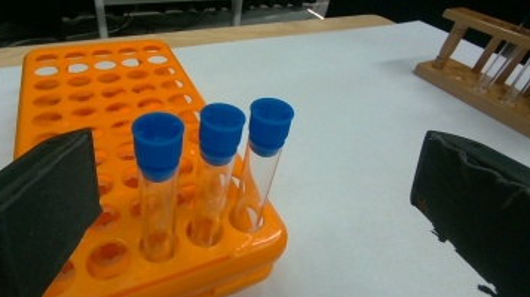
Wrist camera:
Q: When passing the blue cap @ (x=158, y=126) over to the blue-capped tube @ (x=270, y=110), does the object travel leftward in the photo?
(A) no
(B) yes
A: A
Q: Camera's view: is rightward or leftward the way to push the blue cap @ (x=158, y=126) so it ends up touching the blue-capped tube?
(A) leftward
(B) rightward
A: B
